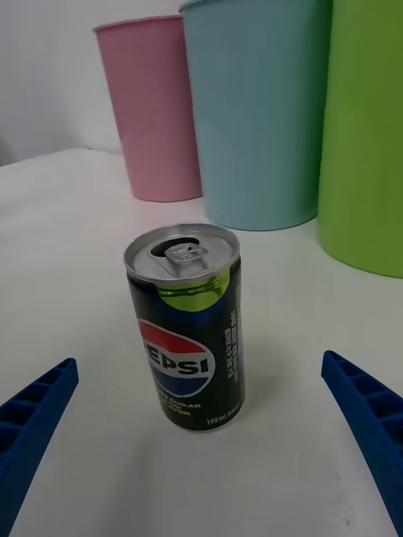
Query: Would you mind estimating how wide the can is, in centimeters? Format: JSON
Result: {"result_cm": 4.7}
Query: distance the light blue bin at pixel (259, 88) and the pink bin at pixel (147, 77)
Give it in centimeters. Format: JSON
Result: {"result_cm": 16.4}
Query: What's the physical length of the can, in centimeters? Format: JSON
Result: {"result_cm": 11.1}
